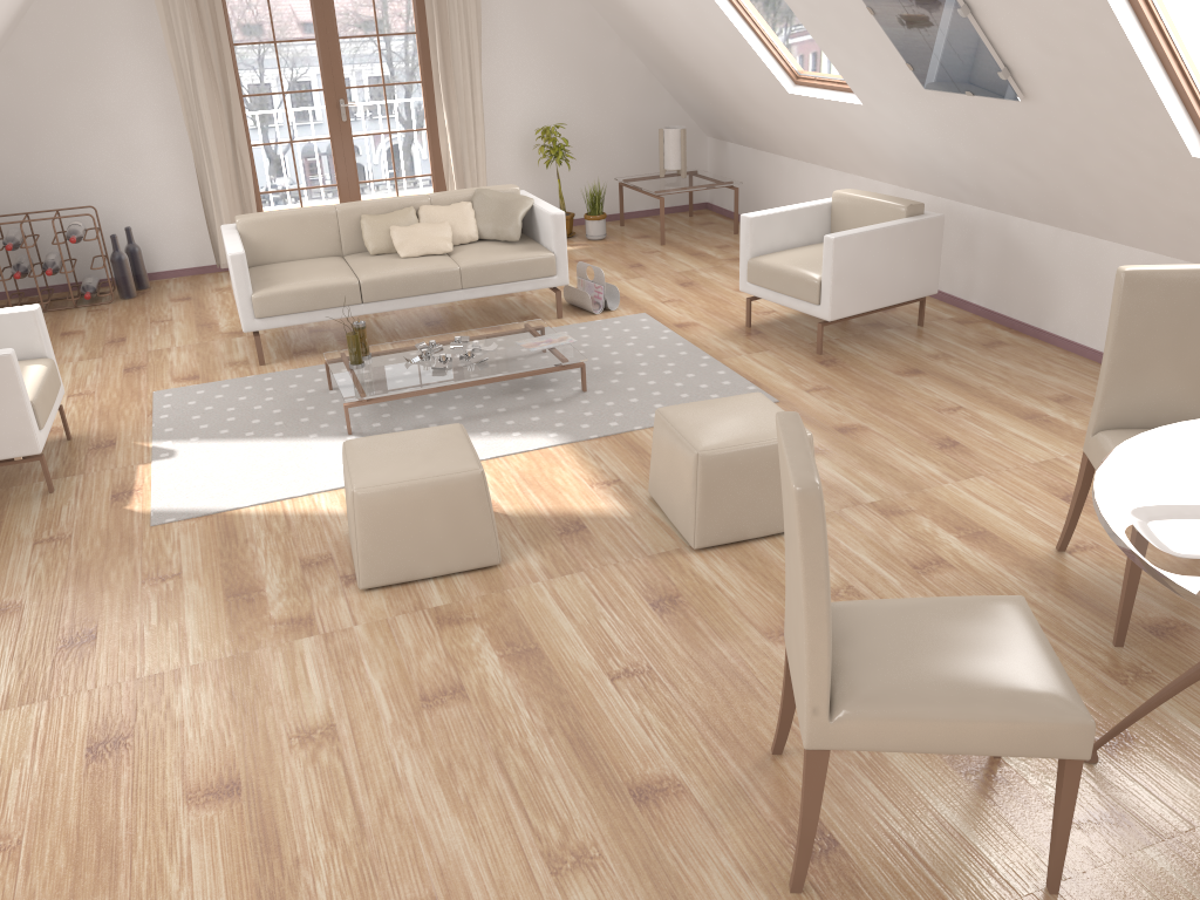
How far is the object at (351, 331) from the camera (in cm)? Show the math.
Opposite edges: (344, 297), (365, 359)
Physical size ≈ 31.6 cm
Size in the image = √((365 - 344)² + (359 - 297)²) = 65 px
Focal length ≈ 1040 px
Depth = focal length × physical size / size in the image = 1040 × 31.6 / 65 = 505.6 cm
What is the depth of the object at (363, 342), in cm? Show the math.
Opposite edges: (359, 321), (363, 357)
Physical size ≈ 18.3 cm
Size in the image = √((363 - 359)² + (357 - 321)²) = 36 px
Depth = focal length × physical size / size in the image = 1040 × 18.3 / 36 = 528.7 cm
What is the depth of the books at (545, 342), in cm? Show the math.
Opposite edges: (521, 348), (571, 336)
Physical size ≈ 26.2 cm
Size in the image = √((571 - 521)² + (348 - 336)²) = 51 px
Depth = focal length × physical size / size in the image = 1040 × 26.2 / 51 = 534.3 cm
